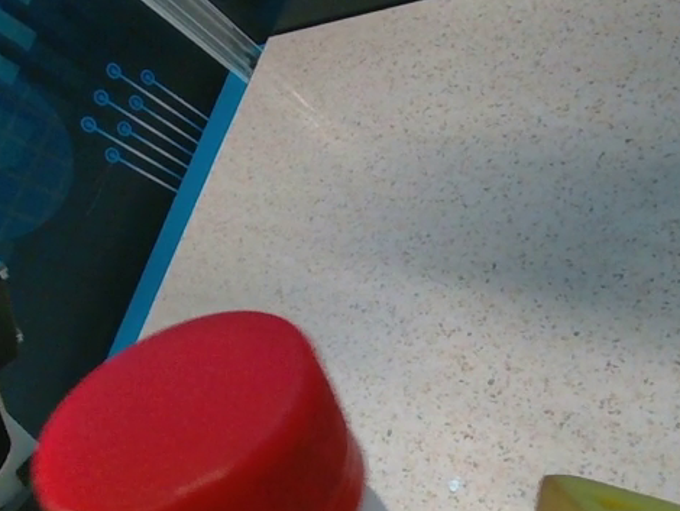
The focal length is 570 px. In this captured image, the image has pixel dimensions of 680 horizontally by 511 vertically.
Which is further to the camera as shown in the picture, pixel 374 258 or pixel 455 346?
pixel 374 258

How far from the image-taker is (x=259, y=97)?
2.346ft

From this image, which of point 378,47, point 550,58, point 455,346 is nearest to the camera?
point 455,346

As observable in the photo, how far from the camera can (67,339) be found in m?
0.695

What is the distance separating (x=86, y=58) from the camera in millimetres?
682

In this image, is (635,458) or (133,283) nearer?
(635,458)

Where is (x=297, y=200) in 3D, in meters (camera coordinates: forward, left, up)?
(0.581, 0.043, 0.055)

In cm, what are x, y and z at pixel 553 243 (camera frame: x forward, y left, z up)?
(37.9, -14.4, 0.8)

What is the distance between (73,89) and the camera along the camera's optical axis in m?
0.674

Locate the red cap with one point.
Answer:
(198,463)

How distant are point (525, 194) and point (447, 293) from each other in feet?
0.297

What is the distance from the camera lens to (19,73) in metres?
0.637

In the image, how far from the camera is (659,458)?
287 millimetres

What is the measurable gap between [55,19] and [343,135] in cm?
35.9

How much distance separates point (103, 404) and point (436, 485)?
34.6 centimetres

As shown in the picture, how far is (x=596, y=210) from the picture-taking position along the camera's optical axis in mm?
368

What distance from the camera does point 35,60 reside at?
64.5 cm

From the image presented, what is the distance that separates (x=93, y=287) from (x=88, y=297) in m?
0.014
